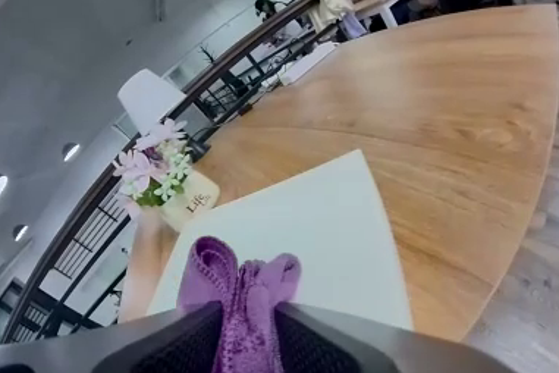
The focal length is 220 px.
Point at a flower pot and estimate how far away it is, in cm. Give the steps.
Position in the image: (201, 194)
Opposite edges: (169, 226), (210, 179)
Size in pixels = √((210 - 169)² + (226 - 179)²) = 62 px
Real size ≈ 12.2 cm
Distance = focal length · real size / size in pixels = 220 · 12.2 / 62 = 43.3 cm
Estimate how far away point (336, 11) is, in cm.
103.3
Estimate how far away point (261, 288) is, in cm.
11.1
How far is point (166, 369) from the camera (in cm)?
6.6
